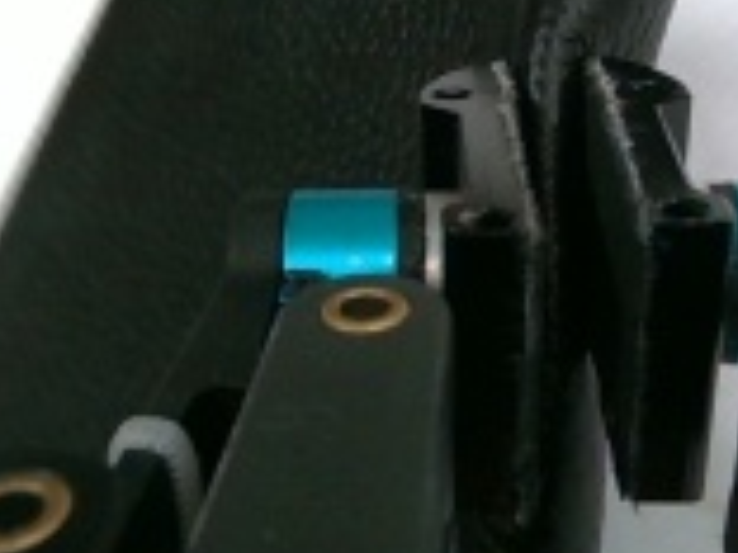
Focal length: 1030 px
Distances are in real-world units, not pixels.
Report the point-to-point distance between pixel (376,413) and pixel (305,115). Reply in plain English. Approximately 7.5 centimeters.
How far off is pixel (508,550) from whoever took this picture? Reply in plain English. I'd say 9.6 centimeters.
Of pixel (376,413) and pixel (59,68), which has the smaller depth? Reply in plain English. Pixel (376,413), it seems.
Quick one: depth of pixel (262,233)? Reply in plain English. 9.0 centimeters or so.
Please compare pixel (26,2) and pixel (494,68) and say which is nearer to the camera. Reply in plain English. It looks like pixel (494,68) is nearer.
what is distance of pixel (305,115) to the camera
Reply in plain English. Somewhere near 13.4 centimeters.
